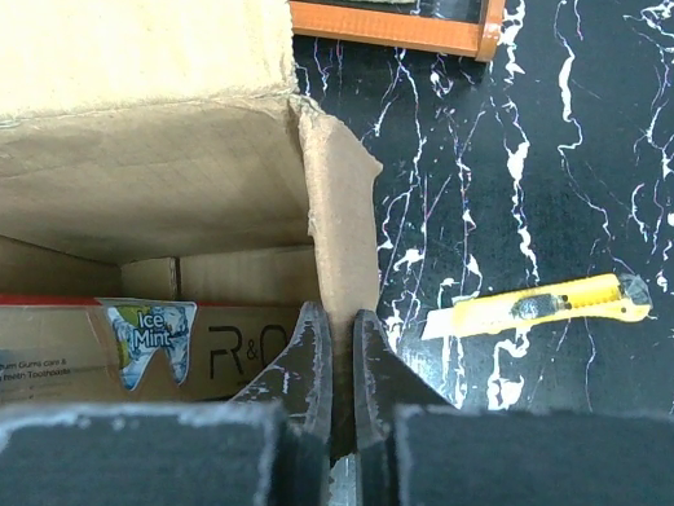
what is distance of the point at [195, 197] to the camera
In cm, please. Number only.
20.7
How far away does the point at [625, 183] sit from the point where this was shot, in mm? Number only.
342
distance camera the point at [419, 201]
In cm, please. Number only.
35.2
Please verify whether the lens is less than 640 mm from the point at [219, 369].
yes
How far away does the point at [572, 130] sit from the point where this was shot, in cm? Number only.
35.1
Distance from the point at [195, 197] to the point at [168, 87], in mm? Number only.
76
